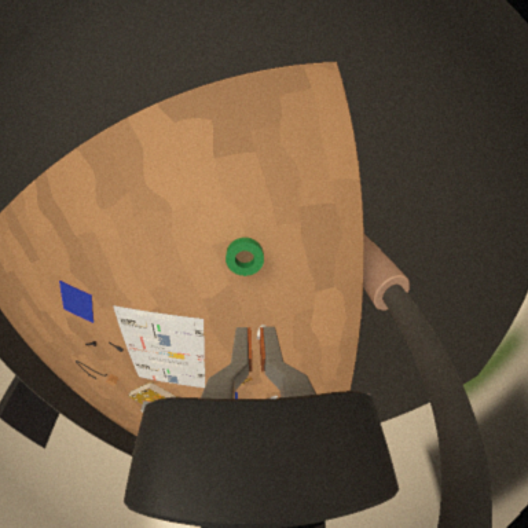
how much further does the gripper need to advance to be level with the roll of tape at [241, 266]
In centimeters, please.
23.7 cm
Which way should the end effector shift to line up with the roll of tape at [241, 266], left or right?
Left
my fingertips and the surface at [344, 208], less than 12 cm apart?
No
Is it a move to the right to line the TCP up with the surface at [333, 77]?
Yes
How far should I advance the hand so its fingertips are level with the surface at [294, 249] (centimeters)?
25.0 cm
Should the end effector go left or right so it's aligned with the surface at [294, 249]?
Right
